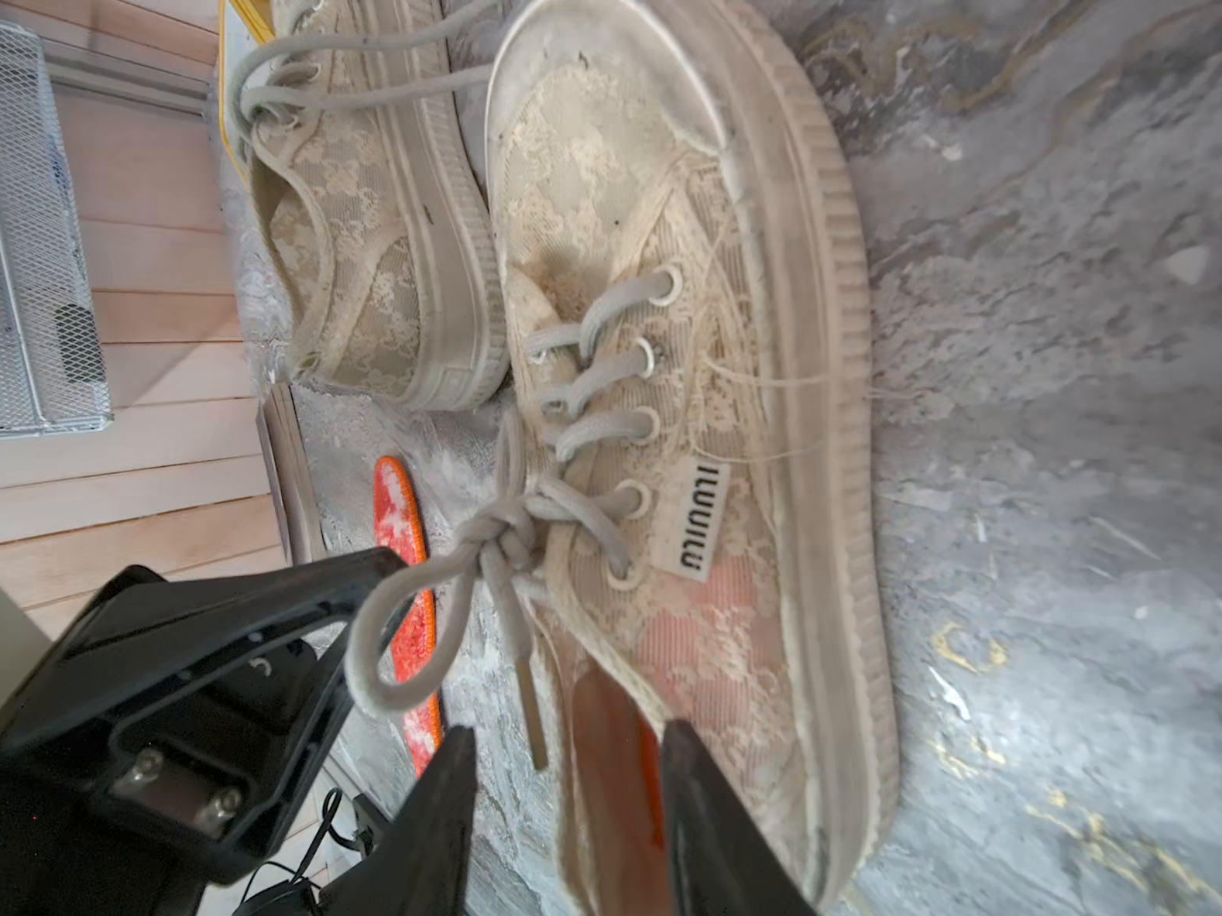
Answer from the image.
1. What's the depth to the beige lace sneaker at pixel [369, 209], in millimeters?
Approximately 205 mm
